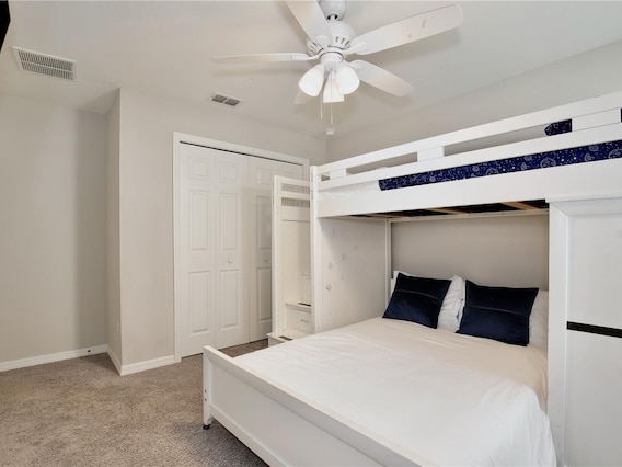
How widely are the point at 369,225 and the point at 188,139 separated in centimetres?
196

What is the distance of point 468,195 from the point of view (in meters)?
1.94

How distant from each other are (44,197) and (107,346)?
1.59m

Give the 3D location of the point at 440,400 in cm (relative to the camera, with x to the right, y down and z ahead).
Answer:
(55, 70, 143)

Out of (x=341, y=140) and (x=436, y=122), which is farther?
(x=341, y=140)

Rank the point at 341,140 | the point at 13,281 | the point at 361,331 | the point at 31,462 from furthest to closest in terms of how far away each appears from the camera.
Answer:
the point at 341,140 > the point at 13,281 > the point at 361,331 > the point at 31,462

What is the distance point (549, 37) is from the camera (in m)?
2.28

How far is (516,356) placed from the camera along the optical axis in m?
2.00

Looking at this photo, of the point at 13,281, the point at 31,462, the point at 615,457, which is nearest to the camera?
the point at 615,457

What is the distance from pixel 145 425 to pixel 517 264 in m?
2.94

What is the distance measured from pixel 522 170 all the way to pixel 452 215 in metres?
1.33

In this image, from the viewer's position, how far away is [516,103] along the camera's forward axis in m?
2.80

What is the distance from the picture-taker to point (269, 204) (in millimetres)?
3934

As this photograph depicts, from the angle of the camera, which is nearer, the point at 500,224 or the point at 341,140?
the point at 500,224

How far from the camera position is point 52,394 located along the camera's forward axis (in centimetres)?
247

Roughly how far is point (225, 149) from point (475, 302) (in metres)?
2.76

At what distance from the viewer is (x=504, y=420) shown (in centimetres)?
132

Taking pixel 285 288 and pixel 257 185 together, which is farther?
pixel 257 185

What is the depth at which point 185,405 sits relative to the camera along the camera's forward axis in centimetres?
232

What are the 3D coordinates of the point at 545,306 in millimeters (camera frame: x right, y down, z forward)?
(1621, 503, 2365)

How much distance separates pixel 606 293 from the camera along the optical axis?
1441 millimetres

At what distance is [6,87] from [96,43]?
1297 mm

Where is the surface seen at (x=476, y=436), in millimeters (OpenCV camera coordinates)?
(580, 711, 1194)
